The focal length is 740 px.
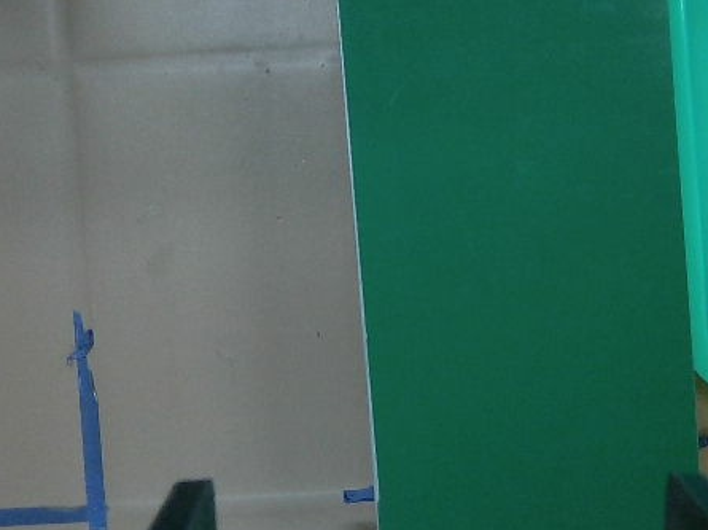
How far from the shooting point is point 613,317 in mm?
330

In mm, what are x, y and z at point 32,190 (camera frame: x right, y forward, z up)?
(-177, 413, 42)

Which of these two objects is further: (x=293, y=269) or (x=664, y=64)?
(x=293, y=269)

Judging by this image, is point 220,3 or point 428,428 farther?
point 220,3

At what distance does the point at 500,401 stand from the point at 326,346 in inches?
4.45

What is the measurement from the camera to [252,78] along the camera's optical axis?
1.316 feet

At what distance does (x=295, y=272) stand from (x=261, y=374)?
60mm

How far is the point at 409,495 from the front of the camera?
0.340 m

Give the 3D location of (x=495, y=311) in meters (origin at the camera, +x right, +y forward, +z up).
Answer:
(0.064, 0.332, -0.021)

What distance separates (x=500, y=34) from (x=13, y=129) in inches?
10.63

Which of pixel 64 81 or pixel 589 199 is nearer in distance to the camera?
pixel 589 199

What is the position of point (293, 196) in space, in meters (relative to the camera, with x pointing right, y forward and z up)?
(-0.033, 0.405, 0.038)

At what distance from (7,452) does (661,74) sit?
0.397 m

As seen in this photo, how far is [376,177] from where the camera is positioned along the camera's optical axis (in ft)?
1.077

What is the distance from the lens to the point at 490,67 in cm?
32.2

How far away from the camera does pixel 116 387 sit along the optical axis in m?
0.420

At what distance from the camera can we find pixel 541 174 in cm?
32.6

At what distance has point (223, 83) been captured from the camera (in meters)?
0.402

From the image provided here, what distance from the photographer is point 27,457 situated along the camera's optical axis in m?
0.426

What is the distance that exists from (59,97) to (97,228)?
7.5 cm

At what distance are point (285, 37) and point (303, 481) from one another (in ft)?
0.806
